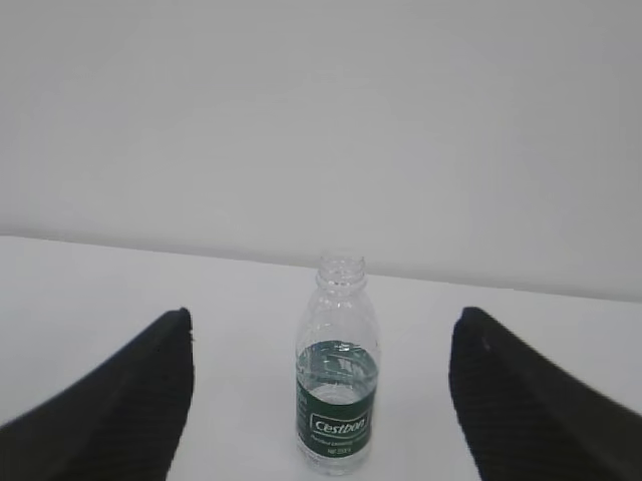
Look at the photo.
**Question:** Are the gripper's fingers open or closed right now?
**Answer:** Open

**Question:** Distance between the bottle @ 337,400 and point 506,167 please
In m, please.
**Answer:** Straight line: 0.332 m.

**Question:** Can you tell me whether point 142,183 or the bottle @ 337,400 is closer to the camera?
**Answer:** The bottle @ 337,400 is closer to the camera.

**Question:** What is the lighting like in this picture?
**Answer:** The scene is evenly and softly lit, with no harsh shadows.

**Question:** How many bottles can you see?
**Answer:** Just one

